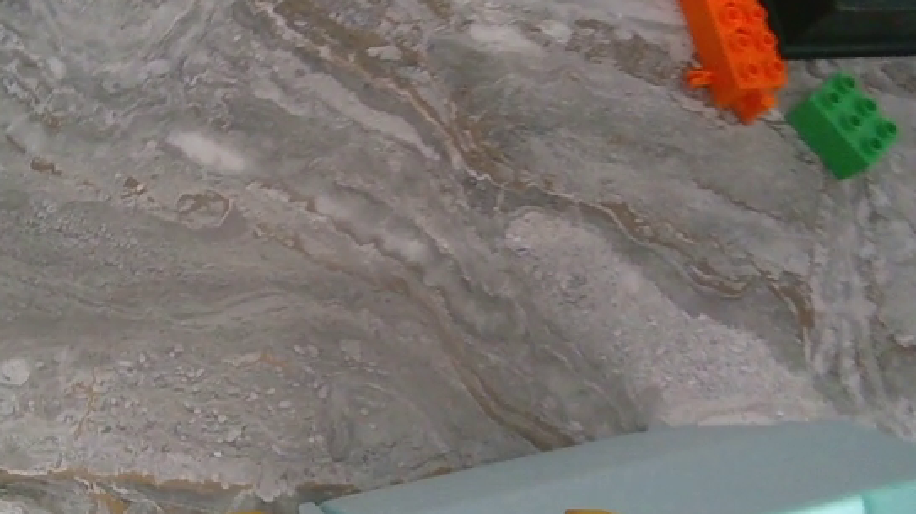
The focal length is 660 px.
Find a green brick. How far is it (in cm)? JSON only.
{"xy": [844, 123], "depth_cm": 34.2}
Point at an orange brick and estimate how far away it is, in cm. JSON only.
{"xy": [722, 14], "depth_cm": 34.1}
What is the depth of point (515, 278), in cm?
29.9
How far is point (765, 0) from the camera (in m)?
0.371
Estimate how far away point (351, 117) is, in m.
0.300
